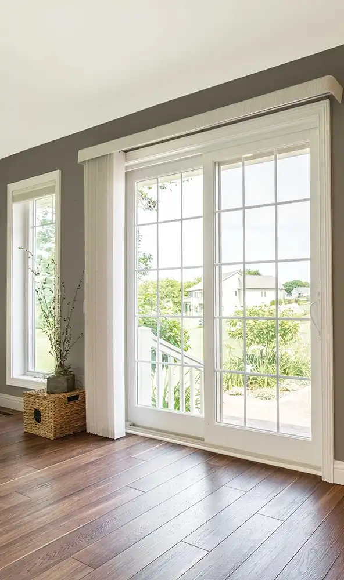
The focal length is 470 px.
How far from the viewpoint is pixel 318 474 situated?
2.81m

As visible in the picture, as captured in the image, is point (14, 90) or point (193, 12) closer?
point (193, 12)

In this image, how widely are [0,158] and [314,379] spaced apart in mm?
3966

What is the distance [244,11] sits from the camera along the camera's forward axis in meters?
2.45

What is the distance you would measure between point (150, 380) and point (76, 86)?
7.58 feet

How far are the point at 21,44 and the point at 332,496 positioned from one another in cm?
312

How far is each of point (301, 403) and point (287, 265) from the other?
2.89ft

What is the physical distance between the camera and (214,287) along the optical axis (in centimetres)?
334

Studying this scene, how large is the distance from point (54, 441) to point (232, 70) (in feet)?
9.80

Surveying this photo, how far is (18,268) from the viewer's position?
15.9ft

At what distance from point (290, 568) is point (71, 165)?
11.6 feet

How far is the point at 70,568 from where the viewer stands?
188 centimetres

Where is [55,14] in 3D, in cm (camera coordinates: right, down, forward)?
(-62, -146, 247)

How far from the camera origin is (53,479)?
2.82 metres

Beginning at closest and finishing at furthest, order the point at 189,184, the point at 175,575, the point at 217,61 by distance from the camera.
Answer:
1. the point at 175,575
2. the point at 217,61
3. the point at 189,184

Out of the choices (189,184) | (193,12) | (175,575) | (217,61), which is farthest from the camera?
(189,184)

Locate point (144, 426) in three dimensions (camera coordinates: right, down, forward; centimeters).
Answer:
(-23, 111, 381)

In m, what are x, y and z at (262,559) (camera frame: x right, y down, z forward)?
(0.38, 1.12, 1.93)

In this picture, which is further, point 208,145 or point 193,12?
point 208,145

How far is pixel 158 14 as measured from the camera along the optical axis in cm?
247

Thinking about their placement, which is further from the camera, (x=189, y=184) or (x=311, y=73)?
(x=189, y=184)

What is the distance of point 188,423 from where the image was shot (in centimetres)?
352

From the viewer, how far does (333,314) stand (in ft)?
9.01
